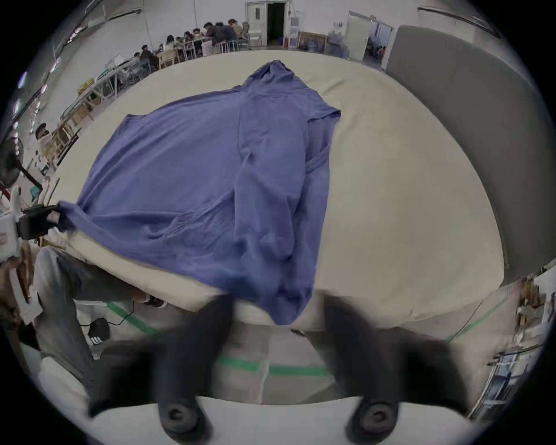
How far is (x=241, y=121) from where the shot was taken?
0.267 meters

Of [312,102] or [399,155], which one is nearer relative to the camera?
[399,155]

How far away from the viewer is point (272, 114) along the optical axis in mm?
273

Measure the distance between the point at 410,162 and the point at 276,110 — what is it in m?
0.286

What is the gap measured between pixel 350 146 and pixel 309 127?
82 millimetres

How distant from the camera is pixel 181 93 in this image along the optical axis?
350 millimetres

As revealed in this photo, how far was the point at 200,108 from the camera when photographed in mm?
289

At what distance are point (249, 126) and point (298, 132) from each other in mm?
89

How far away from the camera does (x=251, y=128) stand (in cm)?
25.9

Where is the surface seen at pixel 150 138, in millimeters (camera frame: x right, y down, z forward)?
(-271, -179, 251)

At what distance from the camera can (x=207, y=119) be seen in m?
0.265

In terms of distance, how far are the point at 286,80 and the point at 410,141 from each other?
1.143 feet

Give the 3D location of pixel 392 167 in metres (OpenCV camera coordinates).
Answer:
(0.208, -0.101, 0.243)

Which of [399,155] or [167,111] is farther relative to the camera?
[167,111]

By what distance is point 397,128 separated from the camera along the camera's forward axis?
0.932ft

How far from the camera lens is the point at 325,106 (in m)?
0.291

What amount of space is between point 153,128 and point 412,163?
565 mm

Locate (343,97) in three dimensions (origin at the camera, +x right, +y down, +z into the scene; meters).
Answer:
(0.169, -0.324, 0.325)

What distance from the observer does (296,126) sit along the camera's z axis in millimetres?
258

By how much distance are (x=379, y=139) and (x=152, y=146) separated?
1.476 ft
